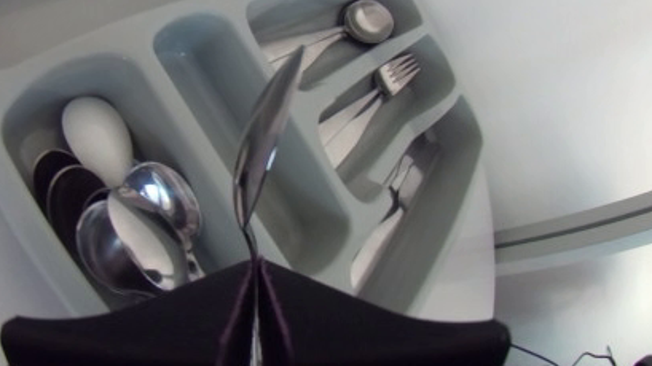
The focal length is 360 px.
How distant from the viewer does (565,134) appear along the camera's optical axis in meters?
0.568

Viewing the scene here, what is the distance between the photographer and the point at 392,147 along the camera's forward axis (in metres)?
0.265

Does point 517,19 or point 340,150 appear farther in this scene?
point 517,19

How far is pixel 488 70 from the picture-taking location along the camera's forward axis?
57.6cm

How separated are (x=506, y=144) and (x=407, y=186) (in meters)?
0.456

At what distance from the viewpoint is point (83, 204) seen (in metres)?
0.105

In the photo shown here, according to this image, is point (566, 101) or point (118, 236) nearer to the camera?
point (118, 236)

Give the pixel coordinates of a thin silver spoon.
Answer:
[255, 144]

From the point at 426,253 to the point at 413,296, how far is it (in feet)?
0.127

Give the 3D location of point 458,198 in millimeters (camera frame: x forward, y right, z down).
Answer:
(275, 106, 12)

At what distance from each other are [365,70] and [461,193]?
0.401 ft

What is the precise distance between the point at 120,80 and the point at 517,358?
108.5cm

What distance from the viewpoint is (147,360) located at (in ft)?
0.119

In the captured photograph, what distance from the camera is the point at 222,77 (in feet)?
0.519

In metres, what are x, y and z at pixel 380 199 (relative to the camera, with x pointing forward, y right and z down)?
(0.191, 0.029, 0.009)

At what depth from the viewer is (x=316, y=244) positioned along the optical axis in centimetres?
16.9

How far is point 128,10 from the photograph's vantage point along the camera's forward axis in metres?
0.154

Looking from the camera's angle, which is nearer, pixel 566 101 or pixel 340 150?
pixel 340 150
